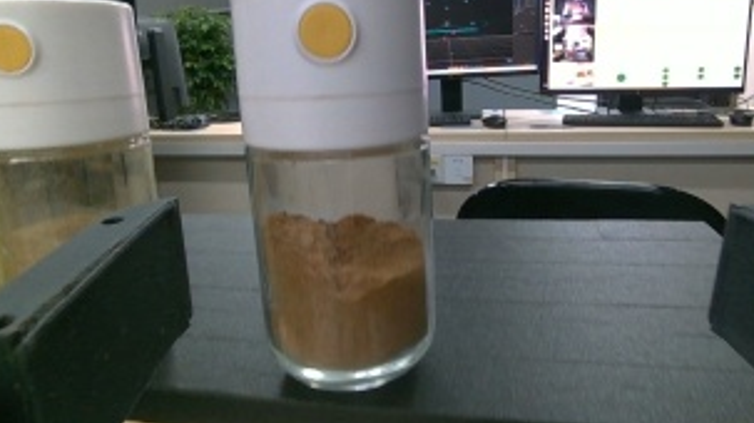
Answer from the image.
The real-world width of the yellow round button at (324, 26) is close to 1.4 cm.
